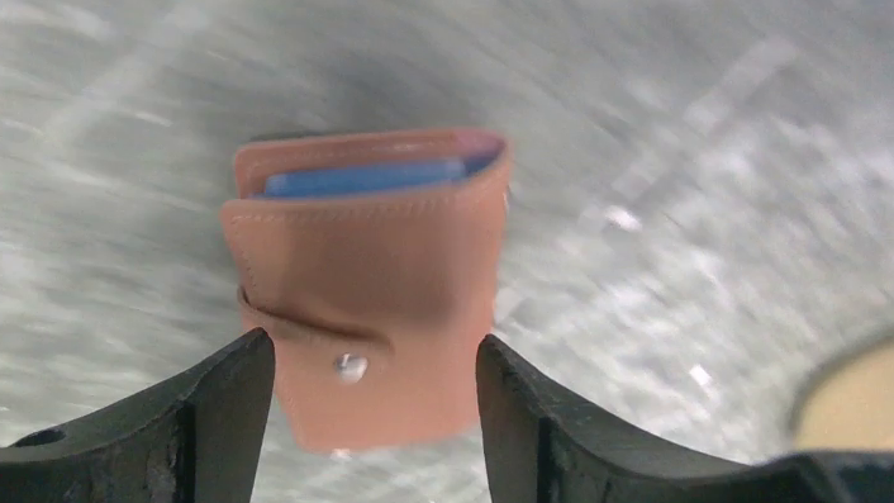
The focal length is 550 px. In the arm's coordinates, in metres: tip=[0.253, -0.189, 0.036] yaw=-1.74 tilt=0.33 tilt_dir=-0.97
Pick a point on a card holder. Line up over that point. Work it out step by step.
Card holder: pixel (367, 285)
Spot straight below the gripper: (369, 323)
Offset right in the image ≈ 0.000 m
Offset up in the image ≈ 0.013 m
Image right, in the arm's axes = (cos(yaw), sin(yaw)) = (cos(-1.74), sin(-1.74)) = (-0.168, -0.986)
Image up, in the arm's axes = (-sin(yaw), cos(yaw)) = (0.986, -0.168)
Move = offset right × image right + offset up × image up = 0.000 × (-0.168, -0.986) + 0.013 × (0.986, -0.168) = (0.013, -0.002) m
Target = tip + move = (0.253, -0.189) + (0.013, -0.002) = (0.266, -0.191) m
Distance to move = √(0.013² + (-0.002)²) = 0.013 m
Lined up before moving (within 0.02 m)? 0.013 < 0.02, so yes
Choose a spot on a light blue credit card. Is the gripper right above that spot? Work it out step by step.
Light blue credit card: pixel (361, 178)
Spot straight below the gripper: (369, 323)
Offset right in the image ≈ 0.000 m
Offset up in the image ≈ 0.040 m
Image right, in the arm's axes = (cos(yaw), sin(yaw)) = (cos(-1.74), sin(-1.74)) = (-0.168, -0.986)
Image up, in the arm's axes = (-sin(yaw), cos(yaw)) = (0.986, -0.168)
Move = offset right × image right + offset up × image up = 0.000 × (-0.168, -0.986) + 0.040 × (0.986, -0.168) = (0.039, -0.007) m
Target = tip + move = (0.253, -0.189) + (0.039, -0.007) = (0.292, -0.196) m
Distance to move = √(0.039² + (-0.007)²) = 0.040 m
Lined up (within 0.02 m)? 0.040 ≥ 0.02, so no
